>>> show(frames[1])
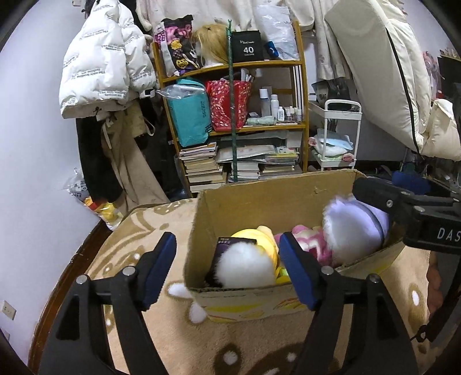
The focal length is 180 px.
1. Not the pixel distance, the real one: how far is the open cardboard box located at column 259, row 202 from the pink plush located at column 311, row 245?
9.6 centimetres.
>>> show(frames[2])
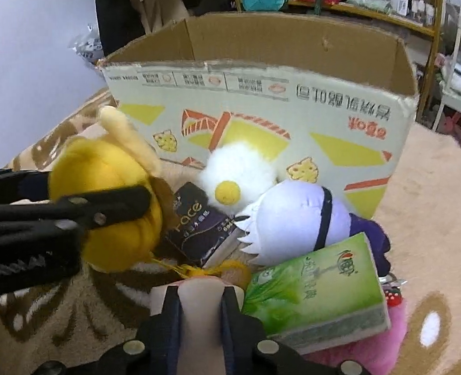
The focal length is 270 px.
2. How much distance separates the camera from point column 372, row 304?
9.5 centimetres.
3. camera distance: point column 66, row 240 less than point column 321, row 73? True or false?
True.
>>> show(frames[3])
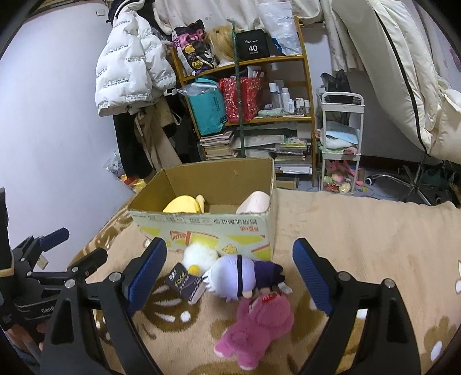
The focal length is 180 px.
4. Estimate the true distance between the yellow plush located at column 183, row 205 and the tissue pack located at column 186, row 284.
15.8 centimetres.
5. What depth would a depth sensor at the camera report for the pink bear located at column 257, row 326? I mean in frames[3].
16.2 centimetres.
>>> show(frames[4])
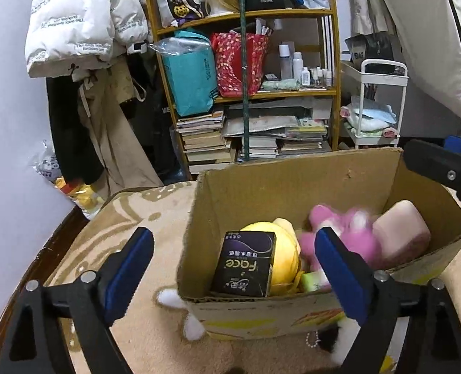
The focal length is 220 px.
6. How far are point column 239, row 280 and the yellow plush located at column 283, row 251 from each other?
5.8 centimetres.
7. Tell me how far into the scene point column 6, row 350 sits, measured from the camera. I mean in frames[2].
15.9 centimetres.
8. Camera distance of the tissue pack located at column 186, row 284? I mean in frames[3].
24.1 centimetres.
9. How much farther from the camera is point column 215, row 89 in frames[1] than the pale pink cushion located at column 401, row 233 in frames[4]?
56.1 centimetres.
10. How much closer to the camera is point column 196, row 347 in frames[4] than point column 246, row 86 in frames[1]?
55.1 centimetres.
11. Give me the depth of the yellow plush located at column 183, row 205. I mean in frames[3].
34.7 centimetres.
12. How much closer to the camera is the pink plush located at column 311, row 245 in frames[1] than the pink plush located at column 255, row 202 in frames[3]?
9.8 centimetres.
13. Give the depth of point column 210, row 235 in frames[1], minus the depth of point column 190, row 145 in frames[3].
-96.3 centimetres.
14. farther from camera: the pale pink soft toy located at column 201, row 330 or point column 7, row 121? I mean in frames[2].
Point column 7, row 121.
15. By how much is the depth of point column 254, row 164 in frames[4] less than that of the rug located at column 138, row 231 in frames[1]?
13.2 centimetres.
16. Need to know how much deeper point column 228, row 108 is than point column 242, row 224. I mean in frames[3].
67.5 centimetres.
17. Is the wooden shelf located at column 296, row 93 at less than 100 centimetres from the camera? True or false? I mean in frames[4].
True.
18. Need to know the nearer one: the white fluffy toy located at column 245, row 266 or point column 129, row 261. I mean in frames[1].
The white fluffy toy located at column 245, row 266.
